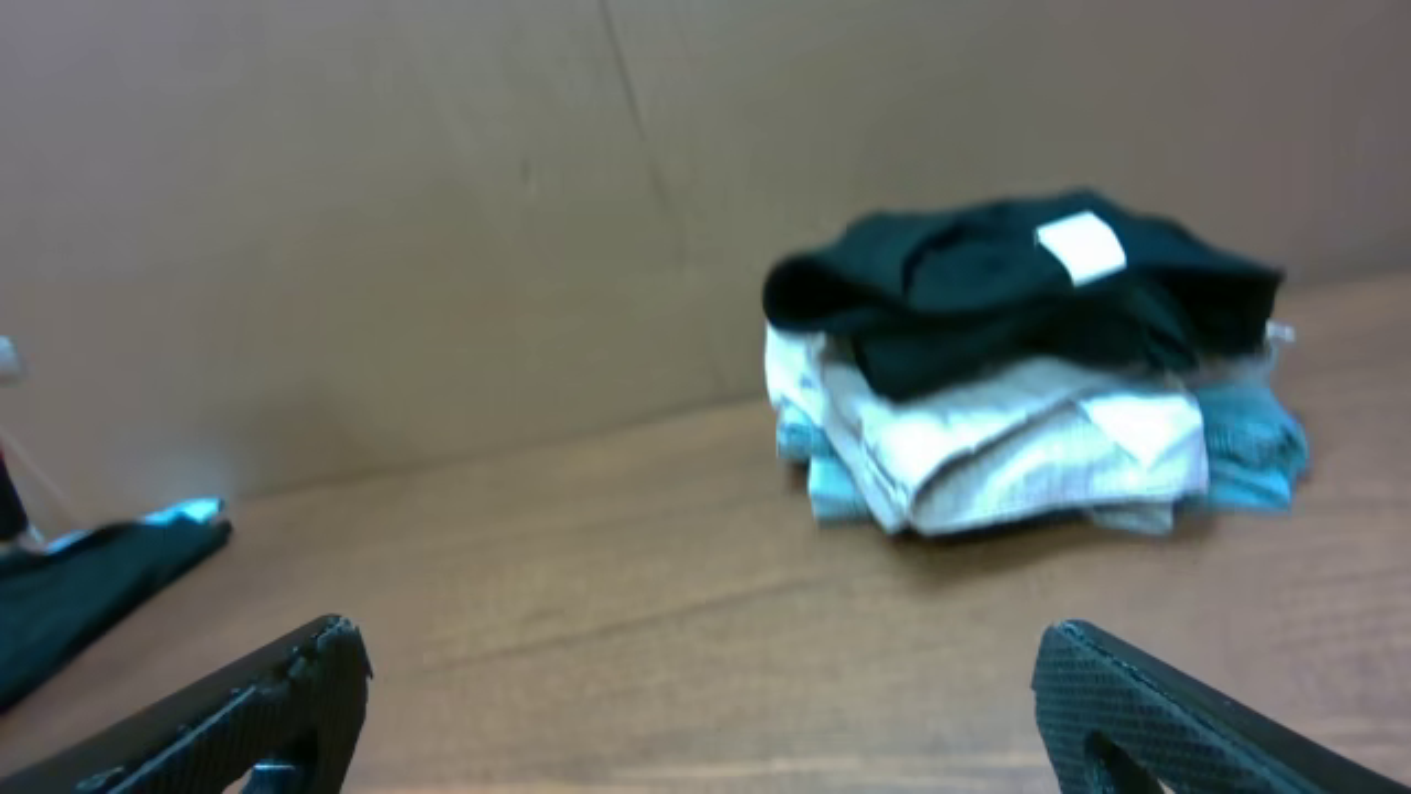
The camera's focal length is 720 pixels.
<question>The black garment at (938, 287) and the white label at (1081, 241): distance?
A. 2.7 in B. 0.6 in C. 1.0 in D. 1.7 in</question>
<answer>A. 2.7 in</answer>
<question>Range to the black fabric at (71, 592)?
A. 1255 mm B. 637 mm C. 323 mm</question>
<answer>B. 637 mm</answer>
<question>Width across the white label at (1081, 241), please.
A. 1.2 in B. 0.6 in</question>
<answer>A. 1.2 in</answer>
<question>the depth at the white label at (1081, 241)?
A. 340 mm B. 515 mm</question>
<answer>A. 340 mm</answer>
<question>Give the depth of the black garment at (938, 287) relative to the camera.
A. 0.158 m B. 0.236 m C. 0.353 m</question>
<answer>C. 0.353 m</answer>
